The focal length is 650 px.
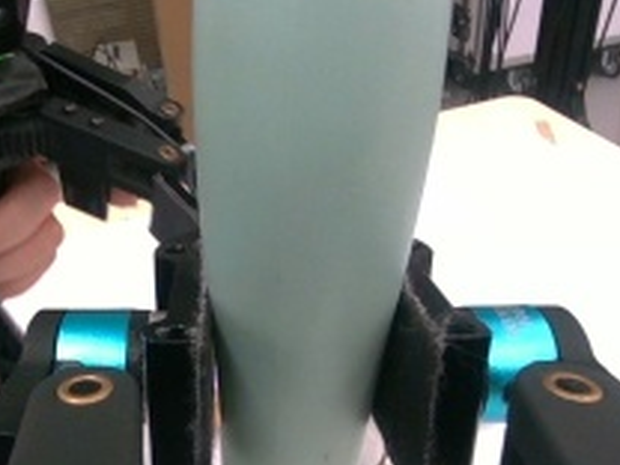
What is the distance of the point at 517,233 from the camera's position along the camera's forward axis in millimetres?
506

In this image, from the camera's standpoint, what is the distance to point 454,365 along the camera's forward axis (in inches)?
3.09

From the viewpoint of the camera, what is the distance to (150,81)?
232.6 cm

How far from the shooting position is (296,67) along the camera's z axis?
2.57 inches

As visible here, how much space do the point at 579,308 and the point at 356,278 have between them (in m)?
0.392

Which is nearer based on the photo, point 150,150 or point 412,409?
point 412,409

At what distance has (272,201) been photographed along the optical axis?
2.88 inches

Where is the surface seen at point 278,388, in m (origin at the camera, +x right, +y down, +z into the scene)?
(-0.004, 0.021, 0.087)

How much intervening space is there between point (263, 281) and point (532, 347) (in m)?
0.033

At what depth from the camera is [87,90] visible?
21.6cm

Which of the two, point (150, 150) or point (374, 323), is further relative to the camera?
point (150, 150)

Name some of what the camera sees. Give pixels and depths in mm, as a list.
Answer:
- handle [320, 201]: 73 mm

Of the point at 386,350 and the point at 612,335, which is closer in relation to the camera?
the point at 386,350

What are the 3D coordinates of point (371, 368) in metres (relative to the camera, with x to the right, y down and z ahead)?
(0.008, 0.019, 0.091)

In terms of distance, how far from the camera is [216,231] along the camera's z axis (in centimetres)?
8.0

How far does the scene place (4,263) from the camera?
0.214m

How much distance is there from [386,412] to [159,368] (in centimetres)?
3.6

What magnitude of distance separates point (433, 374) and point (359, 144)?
0.029m
